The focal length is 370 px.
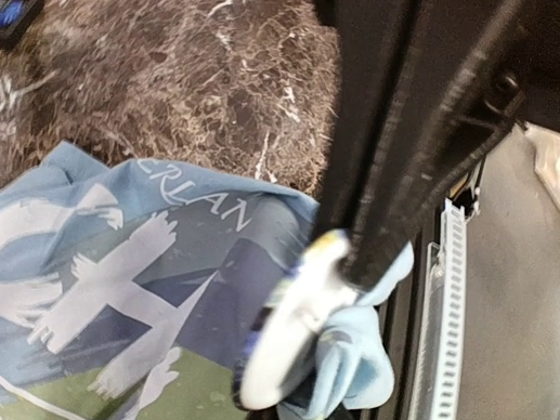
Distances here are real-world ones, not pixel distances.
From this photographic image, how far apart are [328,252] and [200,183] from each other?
5.59 inches

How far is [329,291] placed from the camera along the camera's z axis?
6.9 cm

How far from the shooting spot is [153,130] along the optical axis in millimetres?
280

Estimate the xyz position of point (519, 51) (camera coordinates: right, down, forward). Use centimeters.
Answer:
(6.4, -4.3, 7.9)

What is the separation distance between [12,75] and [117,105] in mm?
98

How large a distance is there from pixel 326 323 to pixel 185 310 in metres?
0.145

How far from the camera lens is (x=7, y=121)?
0.729ft

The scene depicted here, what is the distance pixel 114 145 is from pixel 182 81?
0.295ft

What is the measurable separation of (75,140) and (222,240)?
147 millimetres

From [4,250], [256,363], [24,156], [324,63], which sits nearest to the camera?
[256,363]

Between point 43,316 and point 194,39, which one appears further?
point 194,39

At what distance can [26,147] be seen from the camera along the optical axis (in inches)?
8.87

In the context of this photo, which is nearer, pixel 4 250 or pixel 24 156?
pixel 4 250

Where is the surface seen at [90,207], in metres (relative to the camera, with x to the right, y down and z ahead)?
(-0.099, -0.002, 0.177)

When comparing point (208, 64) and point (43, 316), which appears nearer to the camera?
point (43, 316)

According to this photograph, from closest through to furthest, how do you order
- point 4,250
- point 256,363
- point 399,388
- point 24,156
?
point 256,363
point 4,250
point 24,156
point 399,388

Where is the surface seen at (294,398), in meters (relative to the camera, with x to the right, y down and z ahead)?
(0.003, 0.041, 0.073)

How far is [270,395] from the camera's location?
0.217 feet

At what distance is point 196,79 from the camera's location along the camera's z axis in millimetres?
317

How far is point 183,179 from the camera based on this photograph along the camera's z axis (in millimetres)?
193

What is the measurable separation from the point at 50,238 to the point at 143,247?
52 millimetres

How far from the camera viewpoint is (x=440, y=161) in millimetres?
86

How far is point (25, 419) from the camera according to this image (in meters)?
0.153
